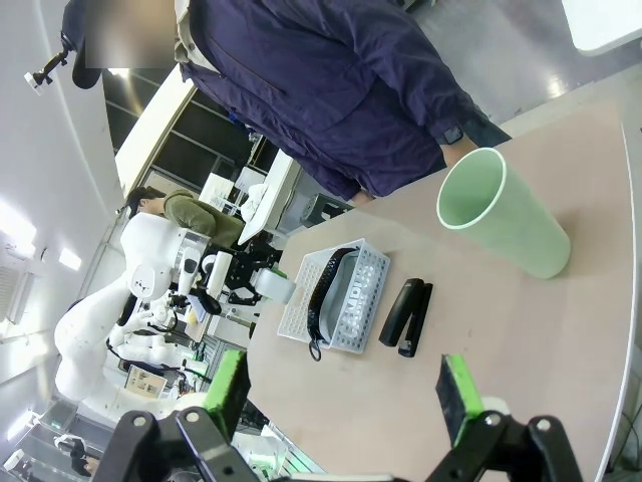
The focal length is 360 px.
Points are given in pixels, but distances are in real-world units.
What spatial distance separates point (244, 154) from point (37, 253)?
14.003 ft

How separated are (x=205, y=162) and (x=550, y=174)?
21.411ft

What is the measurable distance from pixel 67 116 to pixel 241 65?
283.7 cm

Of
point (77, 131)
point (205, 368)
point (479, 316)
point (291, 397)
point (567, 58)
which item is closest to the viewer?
point (479, 316)

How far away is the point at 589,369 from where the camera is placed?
0.273 metres

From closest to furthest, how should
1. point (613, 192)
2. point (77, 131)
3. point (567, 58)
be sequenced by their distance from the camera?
point (613, 192) → point (567, 58) → point (77, 131)

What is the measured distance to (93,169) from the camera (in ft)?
12.291

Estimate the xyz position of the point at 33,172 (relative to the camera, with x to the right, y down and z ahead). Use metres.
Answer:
(-2.320, -0.616, 2.215)

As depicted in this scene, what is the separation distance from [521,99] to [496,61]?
0.549 m

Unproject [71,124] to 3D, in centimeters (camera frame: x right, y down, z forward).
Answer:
(-226.1, -112.6, 259.0)

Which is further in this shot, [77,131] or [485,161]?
[77,131]

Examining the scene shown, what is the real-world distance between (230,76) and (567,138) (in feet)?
2.089

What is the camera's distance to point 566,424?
0.268 m

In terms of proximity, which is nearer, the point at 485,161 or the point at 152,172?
the point at 485,161

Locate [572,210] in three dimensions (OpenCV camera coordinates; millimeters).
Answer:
(302, -46, 364)

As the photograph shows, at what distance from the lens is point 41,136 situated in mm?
2127

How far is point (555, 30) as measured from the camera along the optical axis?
1616 millimetres

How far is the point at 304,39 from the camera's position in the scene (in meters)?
0.594

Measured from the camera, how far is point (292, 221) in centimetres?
351.1

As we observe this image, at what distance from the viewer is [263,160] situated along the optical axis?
6.030m

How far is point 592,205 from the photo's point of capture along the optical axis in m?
0.339

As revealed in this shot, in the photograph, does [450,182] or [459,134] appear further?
[459,134]

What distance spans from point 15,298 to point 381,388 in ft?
11.273
